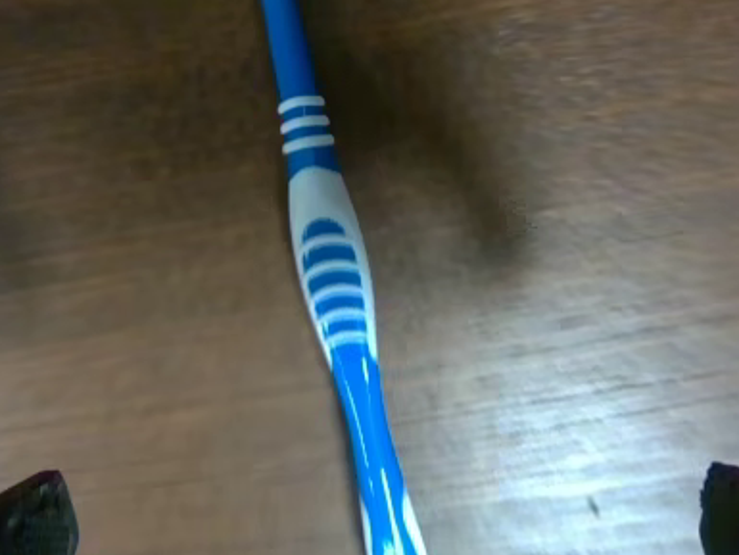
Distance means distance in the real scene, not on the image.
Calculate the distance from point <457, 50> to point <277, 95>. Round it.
3 cm
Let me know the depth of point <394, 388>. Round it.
14 cm
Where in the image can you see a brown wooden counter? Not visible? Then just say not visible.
<722, 223>
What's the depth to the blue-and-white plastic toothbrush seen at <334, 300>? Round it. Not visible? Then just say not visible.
12 cm
